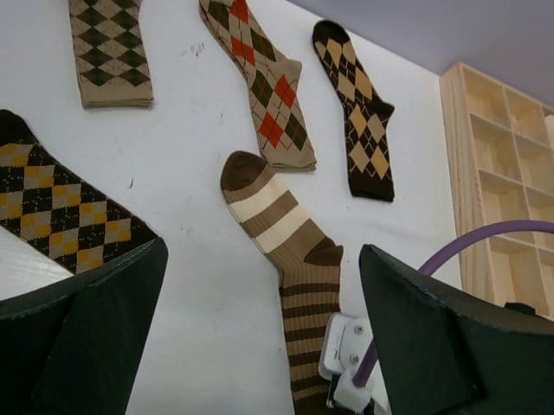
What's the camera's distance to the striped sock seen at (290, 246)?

0.407 meters.

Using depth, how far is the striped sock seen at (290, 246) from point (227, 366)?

0.148 meters.

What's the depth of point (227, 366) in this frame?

0.345 meters.

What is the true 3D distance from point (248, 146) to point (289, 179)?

0.069 meters.

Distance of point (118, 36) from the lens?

0.403 meters.

